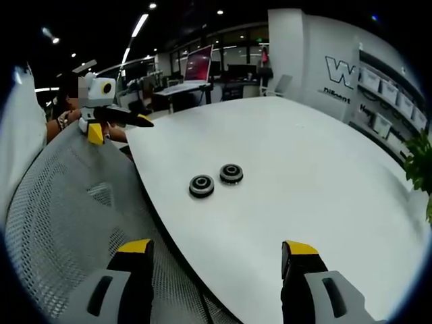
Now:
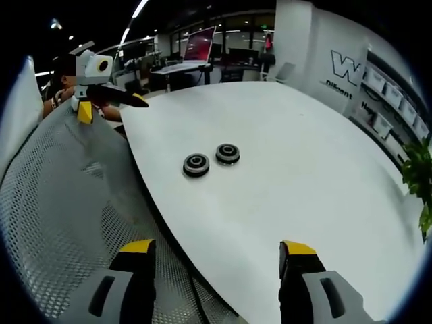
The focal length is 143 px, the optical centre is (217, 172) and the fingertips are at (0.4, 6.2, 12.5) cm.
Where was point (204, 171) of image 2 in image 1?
[209, 192]
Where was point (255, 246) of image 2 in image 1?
[259, 256]
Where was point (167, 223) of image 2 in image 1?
[174, 240]
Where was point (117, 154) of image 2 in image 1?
[124, 175]
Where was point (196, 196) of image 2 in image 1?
[202, 215]
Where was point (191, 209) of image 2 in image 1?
[198, 227]
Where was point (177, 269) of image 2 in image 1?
[186, 285]
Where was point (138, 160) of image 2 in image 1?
[145, 181]
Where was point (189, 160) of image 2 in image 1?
[194, 181]
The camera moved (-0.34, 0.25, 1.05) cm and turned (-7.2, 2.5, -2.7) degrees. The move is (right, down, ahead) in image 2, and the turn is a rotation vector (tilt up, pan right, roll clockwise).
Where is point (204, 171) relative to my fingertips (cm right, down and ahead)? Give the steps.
Match in image 1: (209, 192)
Lens distortion: small
Without the rotation = (209, 192) rotated by (7.2, -2.5, 2.7) degrees = (202, 173)
Disparity in x = 202 - 204 = -2 px, too small to triangulate
Depth: about 22.8 cm
Right of the camera = (x - centre x) * depth / focal length = (204 - 217) * 22.8 / 143 = -2.1 cm
Down from the camera = (y - centre y) * depth / focal length = (171 - 172) * 22.8 / 143 = -0.2 cm
Offset = (right, down, depth) - fingertips = (-2.1, -0.2, 22.8) - (0.4, 6.2, 12.5) = (-2.5, -6.4, 10.3) cm
Between the fingers? no
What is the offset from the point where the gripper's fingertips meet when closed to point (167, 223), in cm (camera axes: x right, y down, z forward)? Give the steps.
Match in image 1: (174, 240)
Lens distortion: too large to triangulate
Depth: about 17.5 cm
Right of the camera: about -6.8 cm
Down from the camera: about 6.9 cm
Offset = (right, down, depth) - fingertips = (-6.8, 6.9, 17.5) - (0.4, 6.2, 12.5) = (-7.2, 0.7, 5.0) cm
Between the fingers? no
